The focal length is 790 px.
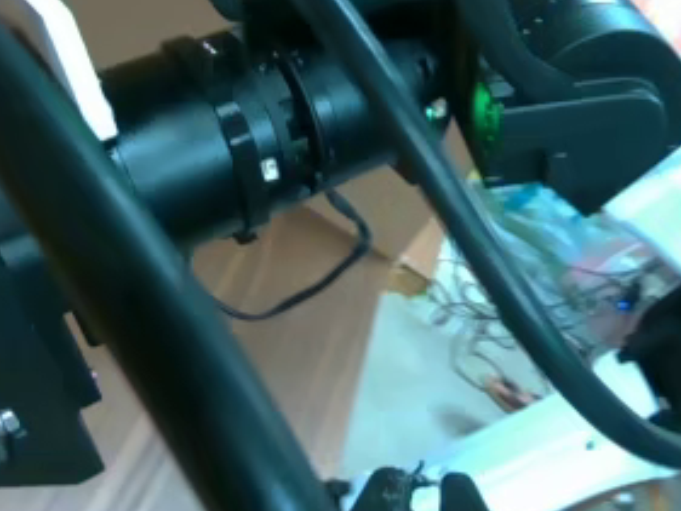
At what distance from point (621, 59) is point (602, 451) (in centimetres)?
25.9

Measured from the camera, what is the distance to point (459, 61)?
223mm

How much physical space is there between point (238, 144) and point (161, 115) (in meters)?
0.020

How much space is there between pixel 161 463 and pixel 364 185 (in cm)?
43.8

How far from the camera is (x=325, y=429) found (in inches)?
29.54

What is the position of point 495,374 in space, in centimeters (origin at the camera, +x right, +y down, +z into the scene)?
(42.9, 32.6, 214.4)

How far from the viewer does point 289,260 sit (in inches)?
35.29

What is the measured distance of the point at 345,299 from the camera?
2.959ft

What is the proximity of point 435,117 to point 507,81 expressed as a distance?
0.034m

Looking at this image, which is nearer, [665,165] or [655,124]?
[655,124]

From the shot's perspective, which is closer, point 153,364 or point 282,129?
point 153,364

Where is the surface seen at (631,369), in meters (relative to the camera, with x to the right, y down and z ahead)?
(0.160, 0.063, 0.419)

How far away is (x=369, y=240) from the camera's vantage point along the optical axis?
0.985m

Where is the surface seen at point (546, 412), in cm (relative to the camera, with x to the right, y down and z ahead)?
(11.5, 8.8, 43.2)

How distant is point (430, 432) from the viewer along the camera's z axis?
73.26 inches

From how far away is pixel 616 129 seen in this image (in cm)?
22.3

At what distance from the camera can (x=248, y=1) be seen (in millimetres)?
214

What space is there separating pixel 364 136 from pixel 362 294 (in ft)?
2.326

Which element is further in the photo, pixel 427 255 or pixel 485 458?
pixel 427 255

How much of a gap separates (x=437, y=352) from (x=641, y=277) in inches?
33.38

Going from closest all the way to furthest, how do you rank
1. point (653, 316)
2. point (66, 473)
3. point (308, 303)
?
1. point (66, 473)
2. point (653, 316)
3. point (308, 303)

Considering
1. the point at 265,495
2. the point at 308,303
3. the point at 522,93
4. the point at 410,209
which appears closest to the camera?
the point at 265,495

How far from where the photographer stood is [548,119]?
0.215 metres
